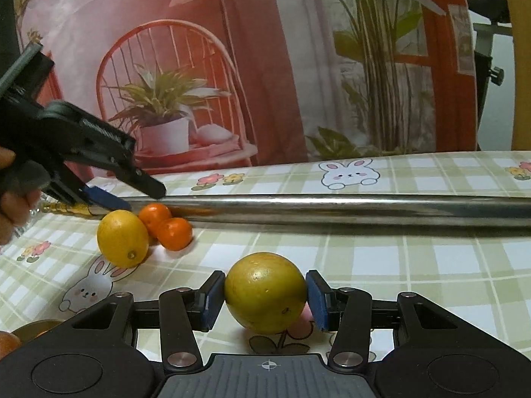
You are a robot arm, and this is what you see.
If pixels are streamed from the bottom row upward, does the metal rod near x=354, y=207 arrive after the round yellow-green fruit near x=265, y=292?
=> Yes.
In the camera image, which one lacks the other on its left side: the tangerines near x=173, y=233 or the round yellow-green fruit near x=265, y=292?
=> The tangerines.
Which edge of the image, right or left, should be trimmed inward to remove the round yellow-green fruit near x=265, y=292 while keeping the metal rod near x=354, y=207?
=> Left.
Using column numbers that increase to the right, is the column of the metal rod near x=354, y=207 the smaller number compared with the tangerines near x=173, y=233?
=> No.
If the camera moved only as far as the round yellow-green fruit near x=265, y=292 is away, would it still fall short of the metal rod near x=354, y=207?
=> Yes.
